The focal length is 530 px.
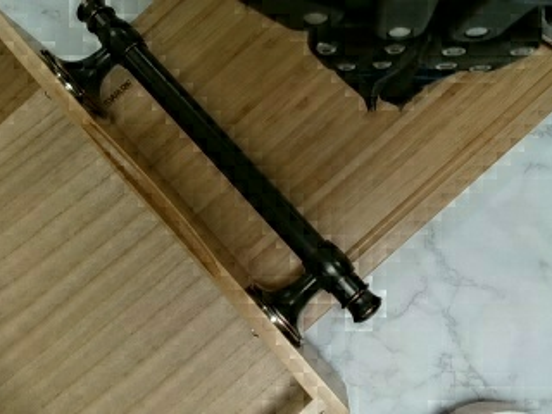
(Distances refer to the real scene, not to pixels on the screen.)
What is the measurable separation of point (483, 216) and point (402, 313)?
10.1cm

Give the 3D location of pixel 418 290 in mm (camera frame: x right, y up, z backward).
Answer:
(114, -67, -427)

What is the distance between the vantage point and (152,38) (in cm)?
46.0

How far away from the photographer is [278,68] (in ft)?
1.47

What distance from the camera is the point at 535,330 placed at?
1.362 ft

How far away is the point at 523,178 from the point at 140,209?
0.31 metres

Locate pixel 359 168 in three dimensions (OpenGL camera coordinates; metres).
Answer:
(0.068, 0.032, -0.432)

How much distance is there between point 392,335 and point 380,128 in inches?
6.57

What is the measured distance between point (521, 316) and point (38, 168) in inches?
16.15

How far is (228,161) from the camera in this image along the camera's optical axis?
37.9cm

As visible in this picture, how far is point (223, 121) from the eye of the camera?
44.5 cm

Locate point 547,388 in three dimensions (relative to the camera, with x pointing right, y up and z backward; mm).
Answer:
(207, -139, -408)

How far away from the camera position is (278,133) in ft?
1.45

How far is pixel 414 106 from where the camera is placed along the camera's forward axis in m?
0.43

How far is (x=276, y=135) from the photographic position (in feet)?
1.45

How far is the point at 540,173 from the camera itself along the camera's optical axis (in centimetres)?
42.7

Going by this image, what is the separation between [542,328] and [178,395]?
0.29 m

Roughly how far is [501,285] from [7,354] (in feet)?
1.32
